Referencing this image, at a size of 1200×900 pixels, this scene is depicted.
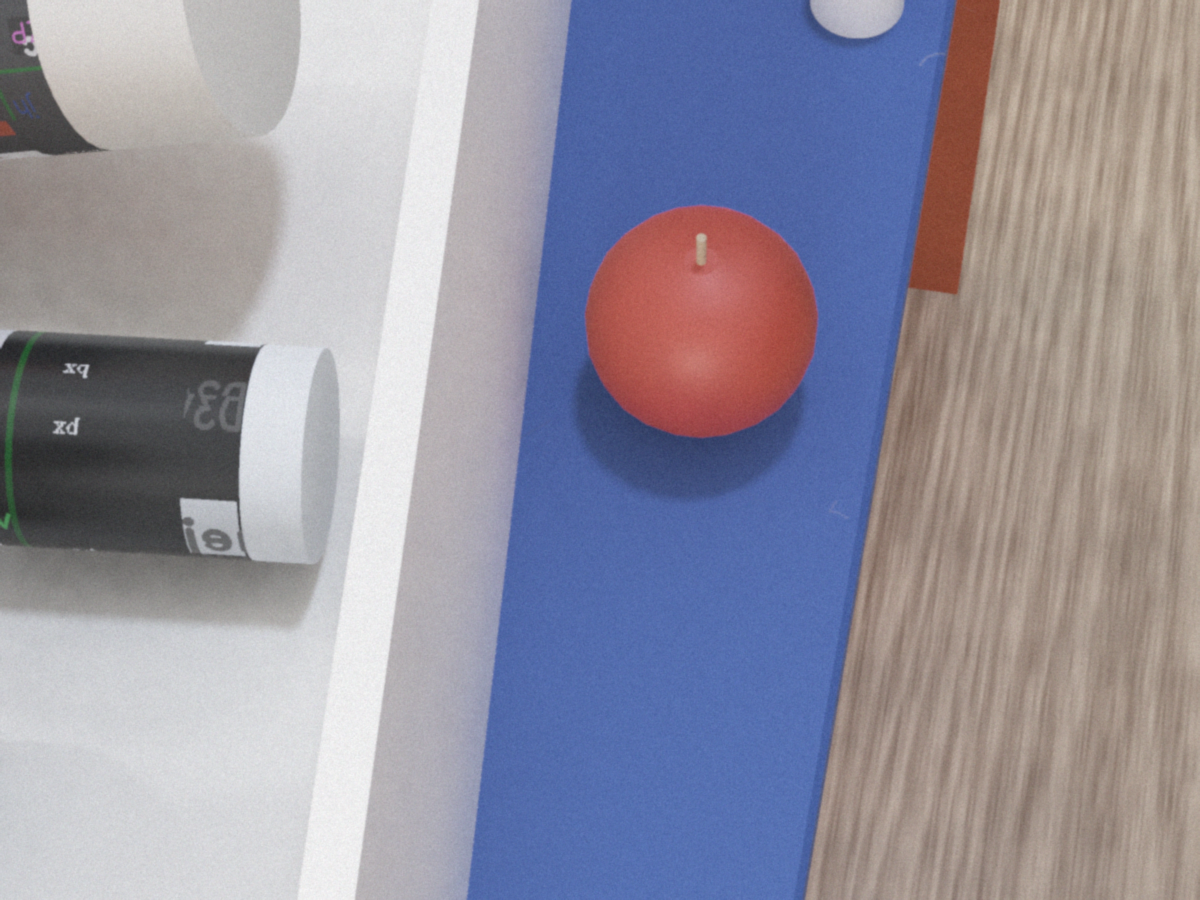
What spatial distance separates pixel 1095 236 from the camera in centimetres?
150.7

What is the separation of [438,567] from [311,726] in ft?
0.412

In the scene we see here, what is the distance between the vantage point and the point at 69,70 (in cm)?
66.3

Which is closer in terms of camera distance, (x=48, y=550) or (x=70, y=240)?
(x=48, y=550)

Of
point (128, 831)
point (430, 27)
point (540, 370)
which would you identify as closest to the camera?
point (430, 27)

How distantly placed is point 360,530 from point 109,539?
17.8cm

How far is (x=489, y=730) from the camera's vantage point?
68.2cm

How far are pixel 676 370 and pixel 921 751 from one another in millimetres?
707

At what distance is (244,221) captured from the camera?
759 mm

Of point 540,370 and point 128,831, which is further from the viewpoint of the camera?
point 540,370

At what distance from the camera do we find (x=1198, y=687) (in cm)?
136.8

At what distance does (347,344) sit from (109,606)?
0.318 feet

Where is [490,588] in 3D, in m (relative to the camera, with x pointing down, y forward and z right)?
(0.034, 0.673, -0.027)

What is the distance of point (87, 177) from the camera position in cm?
76.9

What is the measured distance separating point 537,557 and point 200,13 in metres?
0.162

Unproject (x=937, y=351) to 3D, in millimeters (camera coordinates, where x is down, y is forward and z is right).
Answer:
(-53, 1473, 181)

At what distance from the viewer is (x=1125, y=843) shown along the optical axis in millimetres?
1327

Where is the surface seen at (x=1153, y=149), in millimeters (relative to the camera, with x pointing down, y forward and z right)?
(-168, 1536, 310)

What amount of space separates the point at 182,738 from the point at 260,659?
0.028m

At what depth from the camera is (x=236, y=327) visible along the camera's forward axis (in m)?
0.742

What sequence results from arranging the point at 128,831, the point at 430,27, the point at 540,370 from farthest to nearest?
1. the point at 540,370
2. the point at 128,831
3. the point at 430,27

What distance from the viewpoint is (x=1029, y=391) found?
1.458m

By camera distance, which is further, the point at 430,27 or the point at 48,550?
the point at 48,550
